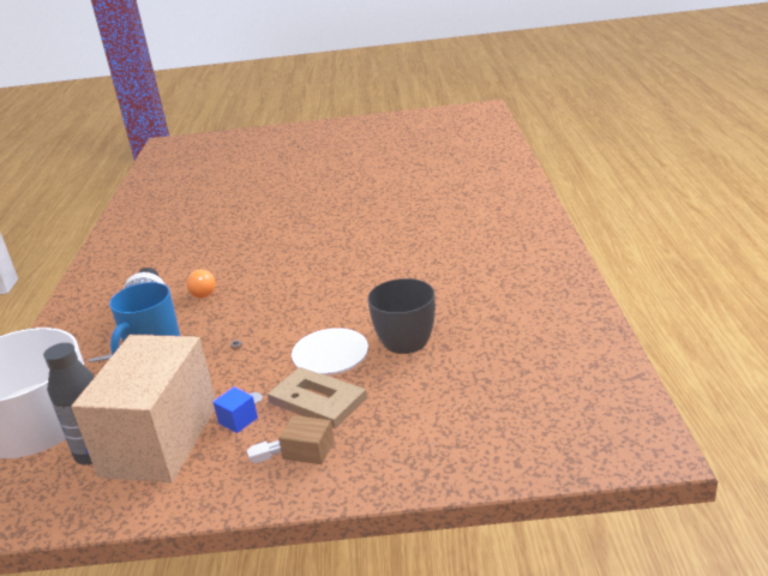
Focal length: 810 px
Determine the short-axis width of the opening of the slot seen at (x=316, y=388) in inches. 0.6 inches
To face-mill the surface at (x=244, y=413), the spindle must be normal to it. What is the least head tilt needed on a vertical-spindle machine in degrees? 90 deg
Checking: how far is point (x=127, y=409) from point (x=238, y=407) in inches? 5.0 inches
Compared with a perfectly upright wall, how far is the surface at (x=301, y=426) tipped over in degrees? 90 deg
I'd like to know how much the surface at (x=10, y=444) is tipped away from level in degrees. 87 deg
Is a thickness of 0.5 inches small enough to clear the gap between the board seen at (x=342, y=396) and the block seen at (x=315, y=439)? Yep
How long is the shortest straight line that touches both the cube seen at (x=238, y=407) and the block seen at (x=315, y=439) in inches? 2.3 inches
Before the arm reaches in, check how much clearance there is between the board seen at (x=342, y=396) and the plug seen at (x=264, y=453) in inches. 1.9 inches
